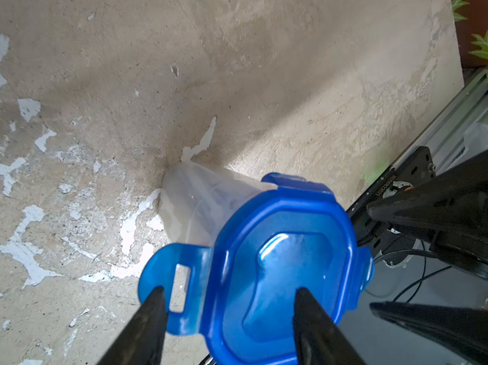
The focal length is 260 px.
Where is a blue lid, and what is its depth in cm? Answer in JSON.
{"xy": [286, 241], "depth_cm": 11.3}
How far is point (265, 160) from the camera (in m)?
0.279
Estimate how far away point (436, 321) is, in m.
0.119
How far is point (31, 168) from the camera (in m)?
0.189
